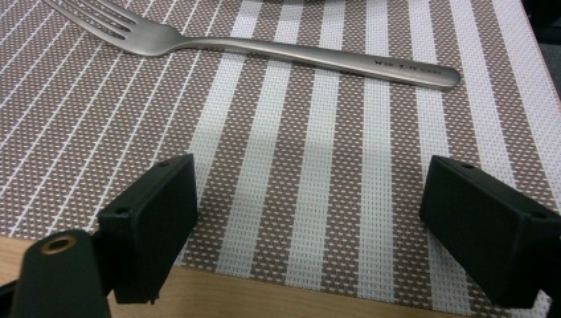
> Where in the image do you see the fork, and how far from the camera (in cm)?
[265, 51], 13.4 cm
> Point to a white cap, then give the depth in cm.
This image doesn't seem to have a white cap in it.
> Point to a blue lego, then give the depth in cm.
I don't see a blue lego.
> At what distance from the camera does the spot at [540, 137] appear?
Maybe 11.5 cm.
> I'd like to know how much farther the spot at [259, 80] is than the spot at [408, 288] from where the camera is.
4.0 cm farther.
